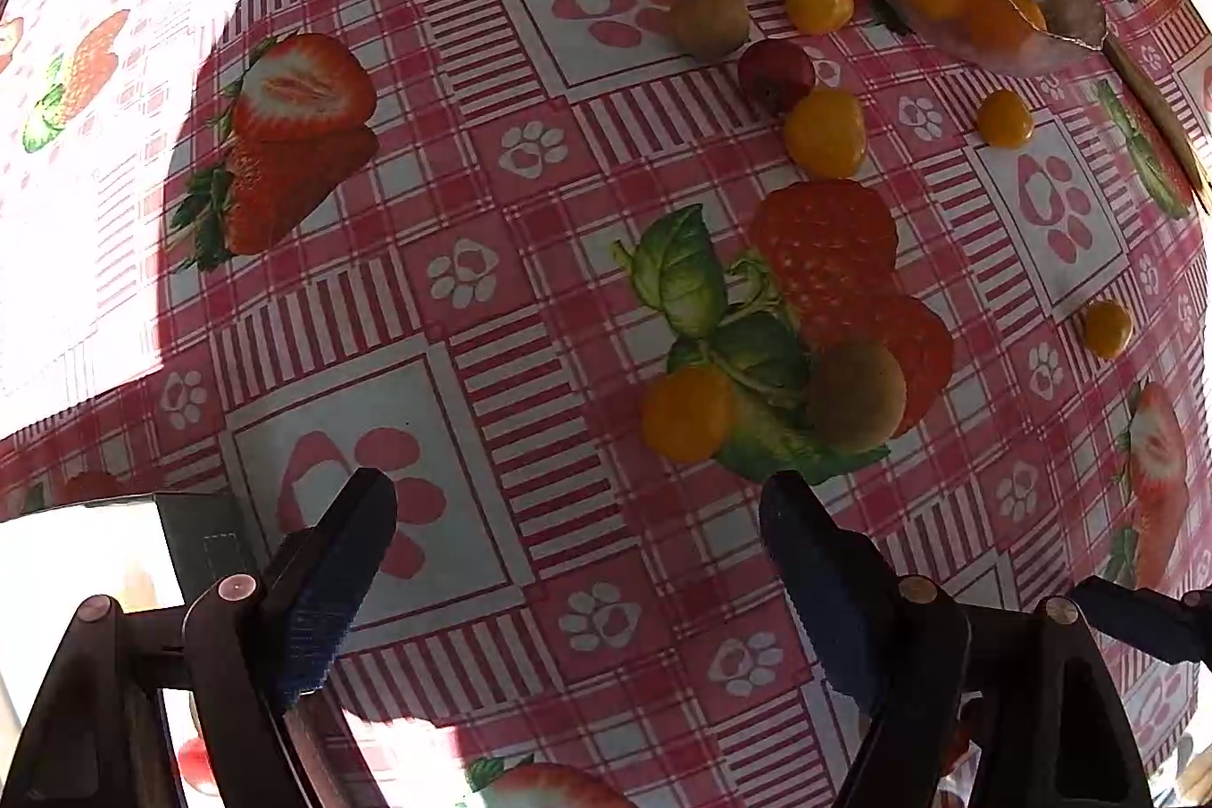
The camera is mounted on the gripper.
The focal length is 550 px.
I need the width of the small orange round fruit at <685, 417>.
Options: 2.0 centimetres | 3.6 centimetres
-> 2.0 centimetres
